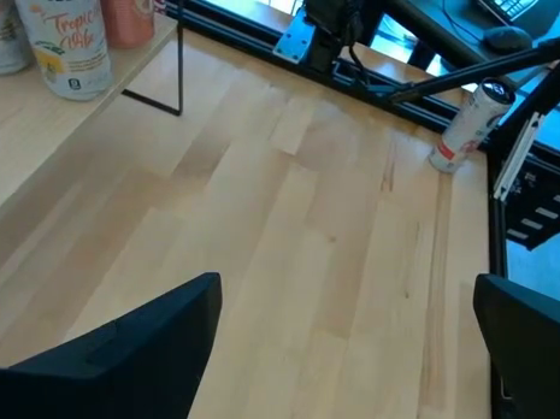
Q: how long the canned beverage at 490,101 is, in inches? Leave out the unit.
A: 6.4
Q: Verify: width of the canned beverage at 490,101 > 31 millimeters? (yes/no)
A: yes
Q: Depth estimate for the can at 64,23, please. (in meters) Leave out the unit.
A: 0.292
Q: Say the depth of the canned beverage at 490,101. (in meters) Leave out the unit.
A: 0.544
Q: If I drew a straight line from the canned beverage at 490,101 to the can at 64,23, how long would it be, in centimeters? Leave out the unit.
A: 50.7
